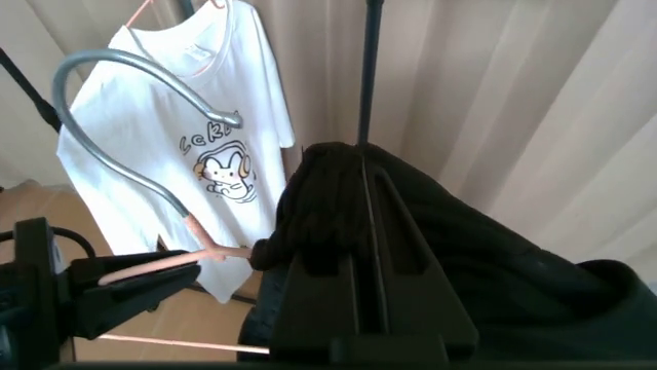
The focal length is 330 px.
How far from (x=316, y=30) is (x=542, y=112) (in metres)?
0.515

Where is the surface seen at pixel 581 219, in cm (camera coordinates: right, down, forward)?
(77.6, 10.2, 98.2)

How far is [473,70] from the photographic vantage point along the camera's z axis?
0.673m

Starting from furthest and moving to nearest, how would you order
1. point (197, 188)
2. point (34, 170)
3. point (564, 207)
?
point (34, 170)
point (564, 207)
point (197, 188)

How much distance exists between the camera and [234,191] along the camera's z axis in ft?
2.618

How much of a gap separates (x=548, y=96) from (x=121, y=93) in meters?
0.783

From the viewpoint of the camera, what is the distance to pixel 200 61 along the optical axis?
58.1cm

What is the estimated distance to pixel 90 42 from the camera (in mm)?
843

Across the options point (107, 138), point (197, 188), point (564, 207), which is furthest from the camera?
point (564, 207)

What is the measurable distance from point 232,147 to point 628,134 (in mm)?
850

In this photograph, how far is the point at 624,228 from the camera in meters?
0.961

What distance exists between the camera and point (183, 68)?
553 millimetres

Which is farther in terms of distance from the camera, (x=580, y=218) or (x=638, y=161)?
(x=580, y=218)

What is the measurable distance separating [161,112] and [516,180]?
88.5 cm

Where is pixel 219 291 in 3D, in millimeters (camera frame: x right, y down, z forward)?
(-287, 289, 906)

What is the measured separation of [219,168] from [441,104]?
52.3cm

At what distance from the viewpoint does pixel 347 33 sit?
671mm

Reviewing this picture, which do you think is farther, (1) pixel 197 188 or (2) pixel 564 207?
(2) pixel 564 207

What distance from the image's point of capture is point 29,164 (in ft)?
4.620

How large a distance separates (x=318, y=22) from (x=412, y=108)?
297 millimetres

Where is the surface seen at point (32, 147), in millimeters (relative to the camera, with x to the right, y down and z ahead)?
(-1156, -151, 1304)

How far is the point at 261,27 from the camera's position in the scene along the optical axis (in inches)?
26.12
